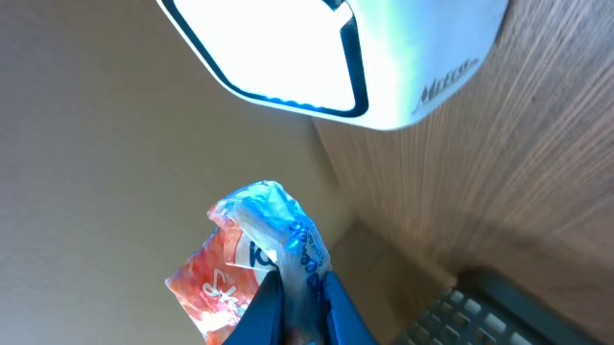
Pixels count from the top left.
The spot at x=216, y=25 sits 13.0 centimetres from the camera.
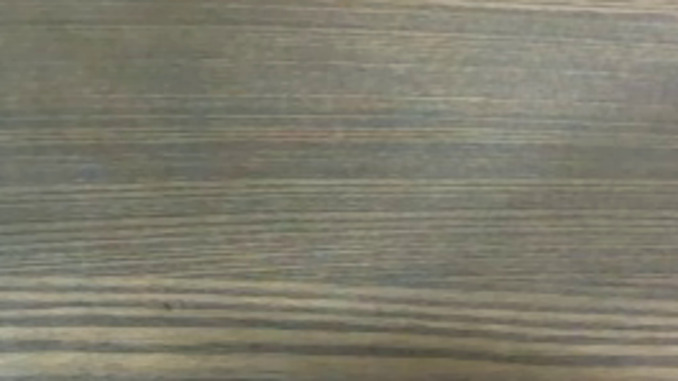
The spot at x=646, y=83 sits 32.8 centimetres from the camera.
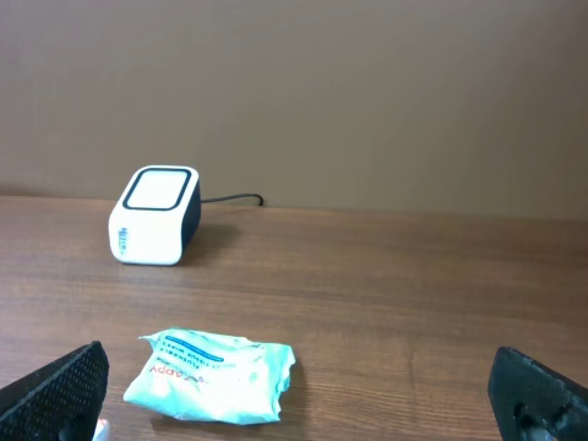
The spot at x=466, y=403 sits 30.2 centimetres from the camera.
